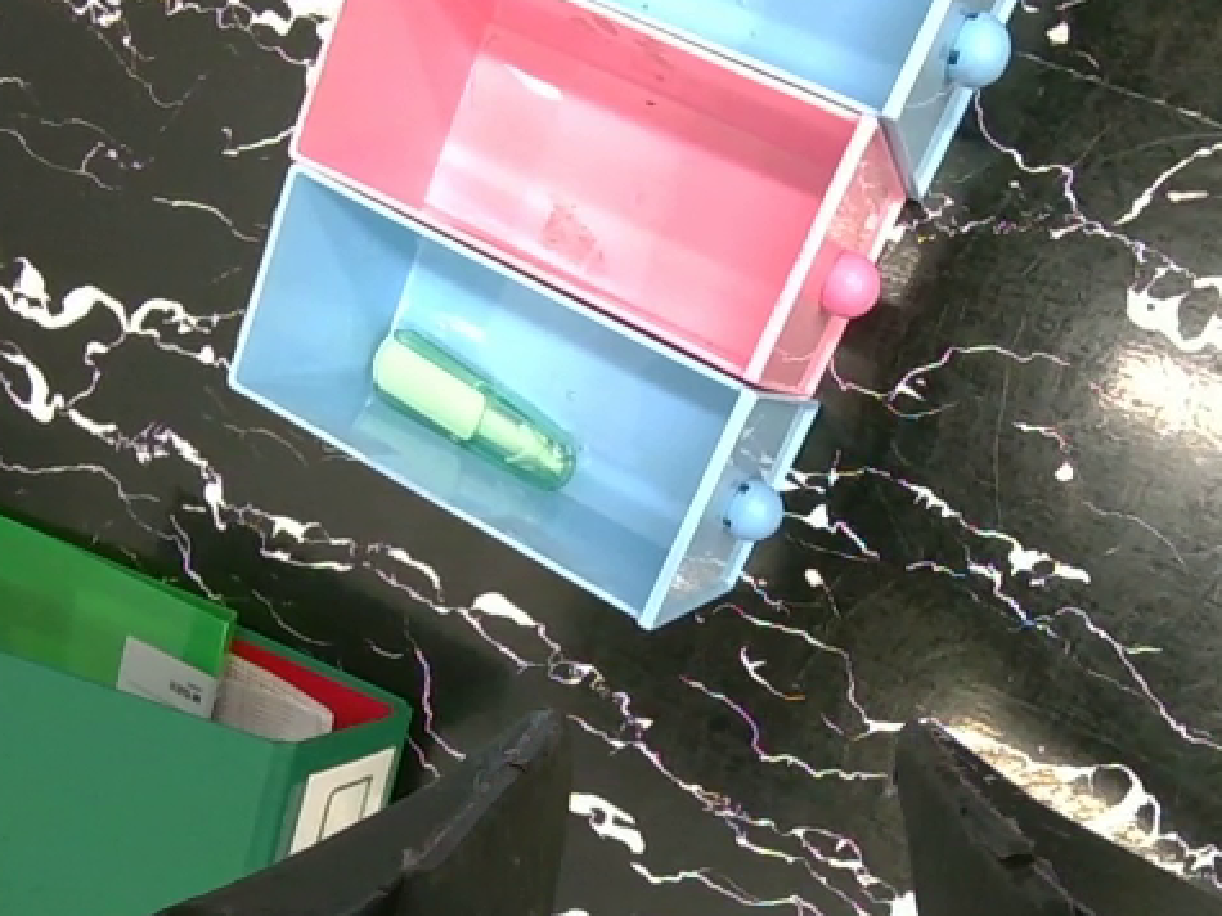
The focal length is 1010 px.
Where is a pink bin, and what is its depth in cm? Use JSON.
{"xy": [711, 201], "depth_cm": 34.1}
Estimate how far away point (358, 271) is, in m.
0.350
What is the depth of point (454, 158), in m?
0.364
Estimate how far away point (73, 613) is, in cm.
42.7
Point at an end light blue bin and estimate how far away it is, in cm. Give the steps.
Pixel: (659, 418)
Endpoints: (252, 296), (767, 532)
Span in the image = sqrt((767 - 252)**2 + (532 - 296)**2) = 566 px
Physical span ~ 18.1 cm
Distance from the camera = focal length * physical span / span in the image = 1010 * 18.1 / 566 = 32.3 cm
